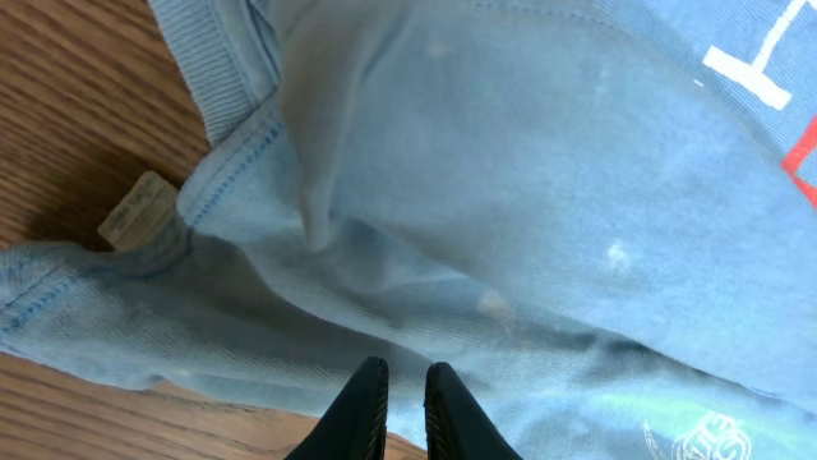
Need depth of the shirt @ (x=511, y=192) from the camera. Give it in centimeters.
11.9 centimeters or so.
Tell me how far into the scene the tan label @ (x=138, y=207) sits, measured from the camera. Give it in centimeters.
The depth is 11.9 centimeters.
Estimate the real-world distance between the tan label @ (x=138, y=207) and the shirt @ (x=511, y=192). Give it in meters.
0.107 meters or so.
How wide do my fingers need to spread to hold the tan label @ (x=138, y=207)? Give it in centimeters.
1.4 centimeters, roughly.
